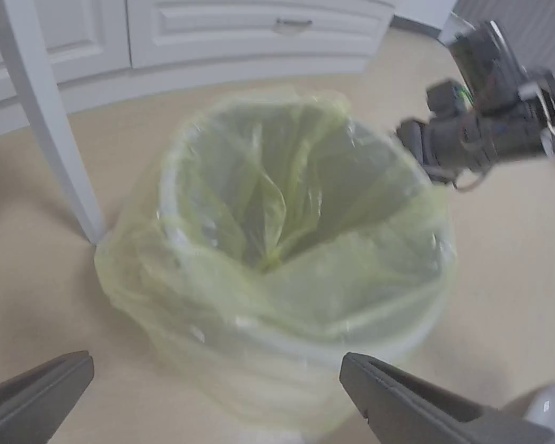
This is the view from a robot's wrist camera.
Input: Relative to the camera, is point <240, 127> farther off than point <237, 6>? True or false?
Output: False.
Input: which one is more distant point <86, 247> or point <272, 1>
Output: point <272, 1>
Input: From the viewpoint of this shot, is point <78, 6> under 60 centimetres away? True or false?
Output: True.
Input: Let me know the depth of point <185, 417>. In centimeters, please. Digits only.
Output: 27
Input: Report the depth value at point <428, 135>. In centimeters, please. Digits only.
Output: 28
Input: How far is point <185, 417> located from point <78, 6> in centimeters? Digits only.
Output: 65
